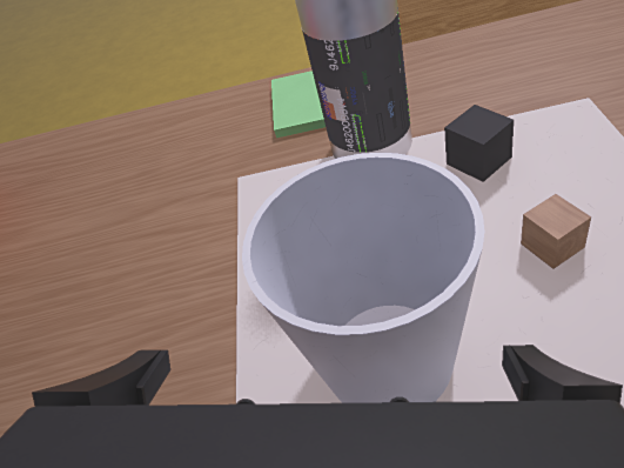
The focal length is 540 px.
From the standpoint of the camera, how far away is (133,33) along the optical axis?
2.292 meters

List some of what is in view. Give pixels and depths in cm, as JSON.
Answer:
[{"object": "cup", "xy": [369, 272], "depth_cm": 25.9}, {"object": "tile", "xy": [296, 105], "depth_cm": 41.8}, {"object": "cube", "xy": [555, 231], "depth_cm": 25.7}, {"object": "block", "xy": [478, 142], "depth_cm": 30.5}, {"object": "bottle", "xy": [354, 46], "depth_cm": 29.1}]

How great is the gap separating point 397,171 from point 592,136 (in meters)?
0.185

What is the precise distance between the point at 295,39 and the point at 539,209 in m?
1.834

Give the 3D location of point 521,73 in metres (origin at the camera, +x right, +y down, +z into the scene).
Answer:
(0.161, -0.123, 0.397)

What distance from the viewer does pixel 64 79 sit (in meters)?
2.114

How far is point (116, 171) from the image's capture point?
421 millimetres

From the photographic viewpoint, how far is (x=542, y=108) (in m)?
0.359

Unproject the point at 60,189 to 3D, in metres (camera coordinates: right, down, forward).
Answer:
(-0.188, -0.034, 0.420)

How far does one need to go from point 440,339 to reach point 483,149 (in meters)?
0.158

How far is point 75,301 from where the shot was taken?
1.096 ft

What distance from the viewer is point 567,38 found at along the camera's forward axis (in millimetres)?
417

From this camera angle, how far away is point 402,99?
33.0 cm

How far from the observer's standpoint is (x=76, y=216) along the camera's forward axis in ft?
1.286
